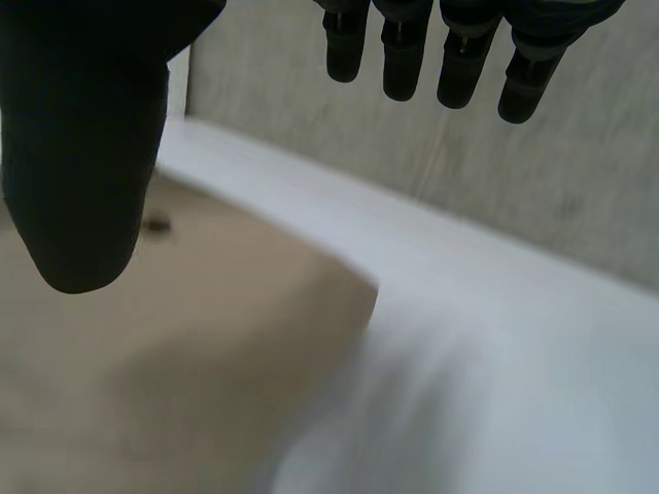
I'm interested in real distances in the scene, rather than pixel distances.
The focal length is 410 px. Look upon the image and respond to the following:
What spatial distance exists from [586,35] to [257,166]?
1.563 feet

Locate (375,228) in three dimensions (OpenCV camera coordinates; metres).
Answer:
(0.061, -0.018, 0.500)

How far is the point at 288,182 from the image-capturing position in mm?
599

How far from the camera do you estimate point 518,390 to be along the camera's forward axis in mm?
271

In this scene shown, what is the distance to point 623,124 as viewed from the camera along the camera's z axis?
501mm

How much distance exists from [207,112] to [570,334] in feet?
2.647

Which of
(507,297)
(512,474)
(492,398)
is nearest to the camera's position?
(512,474)

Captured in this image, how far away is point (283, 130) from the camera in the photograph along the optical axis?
31.14 inches

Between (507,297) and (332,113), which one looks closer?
(507,297)

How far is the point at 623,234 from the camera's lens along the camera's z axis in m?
0.527

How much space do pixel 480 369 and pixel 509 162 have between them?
15.59 inches

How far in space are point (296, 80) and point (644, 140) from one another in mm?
542

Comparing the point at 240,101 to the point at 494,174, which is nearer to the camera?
the point at 494,174

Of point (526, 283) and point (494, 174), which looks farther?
point (494, 174)

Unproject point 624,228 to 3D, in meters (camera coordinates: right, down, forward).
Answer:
(0.390, -0.019, 0.525)

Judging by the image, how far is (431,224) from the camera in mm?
573

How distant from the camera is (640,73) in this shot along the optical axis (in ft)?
1.578

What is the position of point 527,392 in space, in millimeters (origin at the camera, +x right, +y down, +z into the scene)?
(136, 100, 271)

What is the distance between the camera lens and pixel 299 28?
2.360ft

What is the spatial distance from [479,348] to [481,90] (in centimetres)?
41.9

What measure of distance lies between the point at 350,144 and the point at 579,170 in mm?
354

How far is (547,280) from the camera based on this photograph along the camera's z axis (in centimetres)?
47.7

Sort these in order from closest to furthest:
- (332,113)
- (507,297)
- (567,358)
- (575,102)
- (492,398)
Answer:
(492,398) < (567,358) < (507,297) < (575,102) < (332,113)
